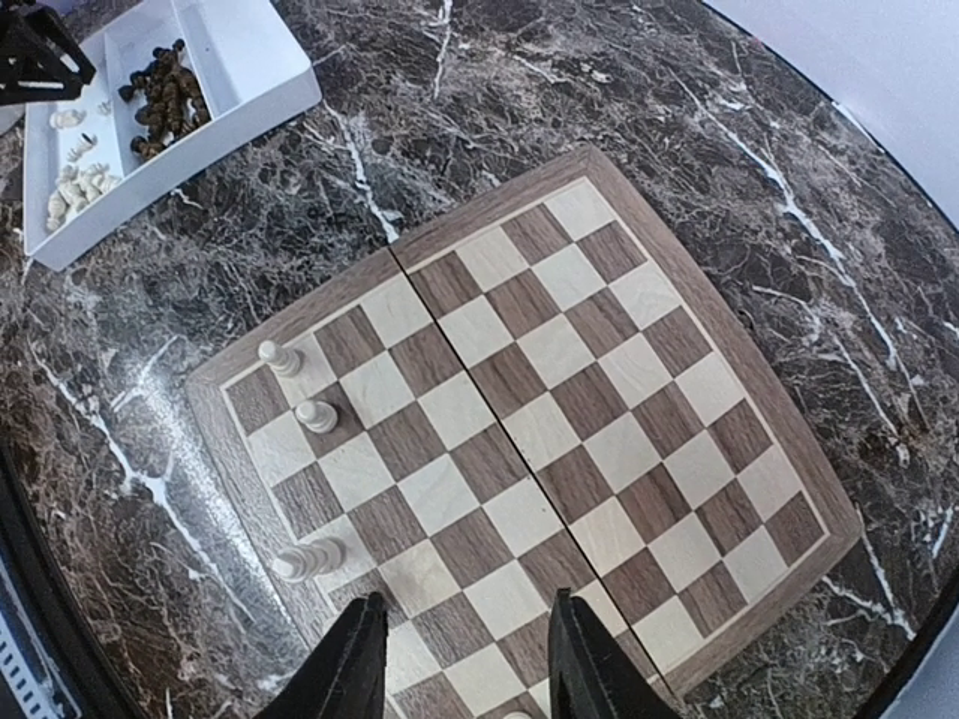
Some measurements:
Tool tip moves 0.8 m along its heading. Still short of the white tray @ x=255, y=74 afterwards?
a: No
b: Yes
a
how far left right up down to get on the white tray
a: left 0.177 m, down 0.148 m
b: right 0.177 m, up 0.148 m
c: right 0.177 m, down 0.148 m
d: left 0.177 m, up 0.148 m
d
